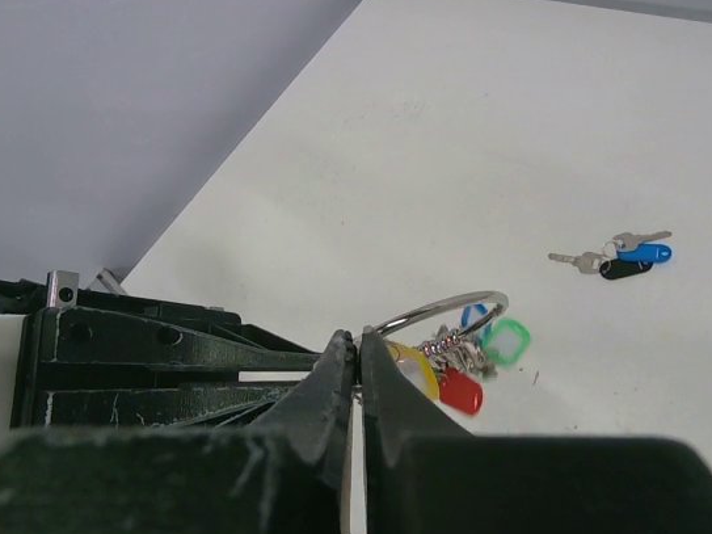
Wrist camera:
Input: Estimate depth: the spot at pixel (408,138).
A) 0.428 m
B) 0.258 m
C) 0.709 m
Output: C
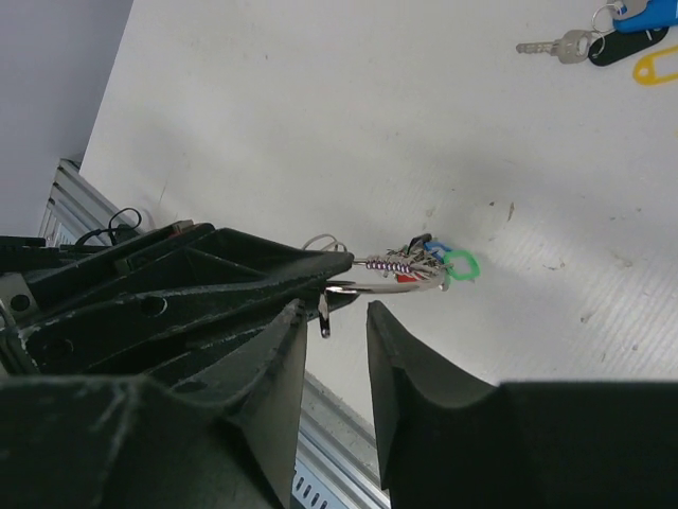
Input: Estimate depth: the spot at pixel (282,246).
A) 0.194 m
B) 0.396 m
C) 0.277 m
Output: A
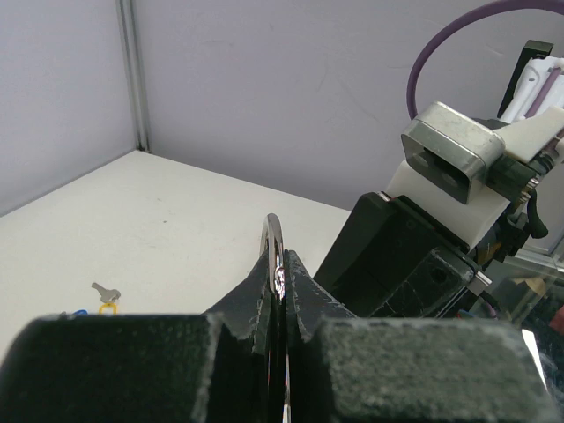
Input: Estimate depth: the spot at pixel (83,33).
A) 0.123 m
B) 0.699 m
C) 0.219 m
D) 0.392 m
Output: B
